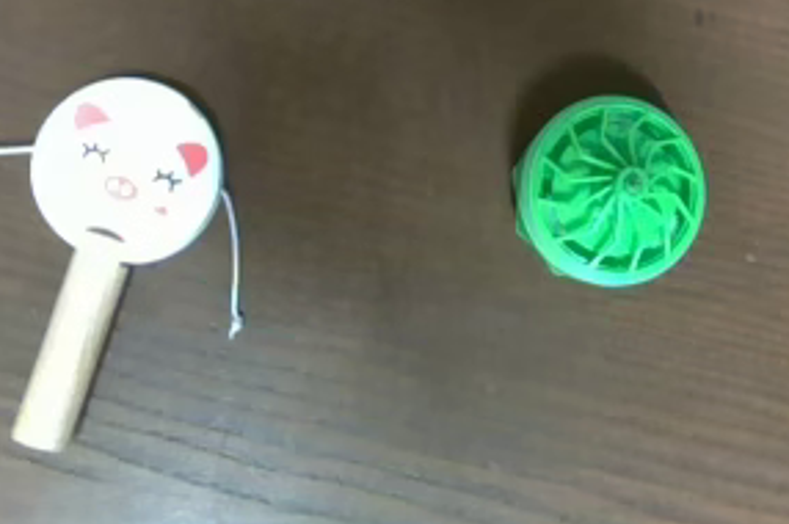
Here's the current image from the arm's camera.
To move the round white pig-face toy at (125, 161) toward the frame edge it is already nearest, should the wrist yaw right or left?
right
If the round white pig-face toy at (125, 161) tows the green disc at (608, 172) behind it, which way is the pair heading in the image, right or left?
left
